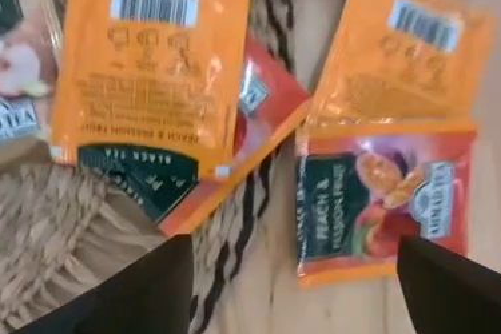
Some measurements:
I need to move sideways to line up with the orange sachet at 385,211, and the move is 4.2 cm right.
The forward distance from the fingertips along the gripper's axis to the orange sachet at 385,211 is 6.4 cm.
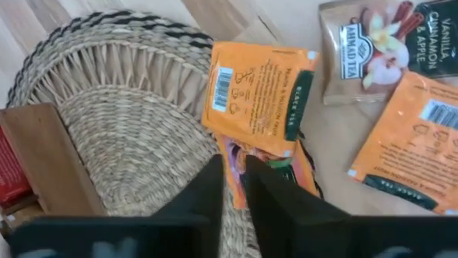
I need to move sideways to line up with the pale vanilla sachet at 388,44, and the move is 9.5 cm right.
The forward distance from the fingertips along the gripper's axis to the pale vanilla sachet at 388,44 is 5.9 cm.
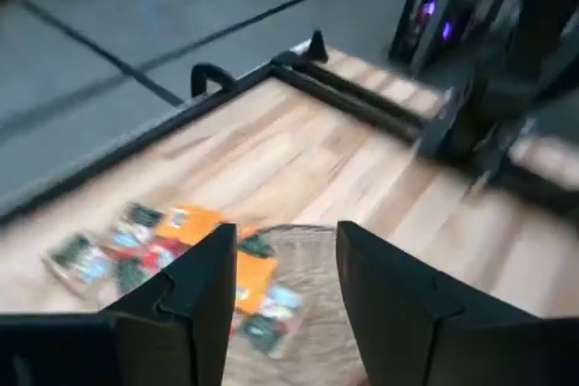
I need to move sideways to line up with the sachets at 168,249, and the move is 11.4 cm left.
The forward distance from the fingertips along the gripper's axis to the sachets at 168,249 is 31.1 cm.
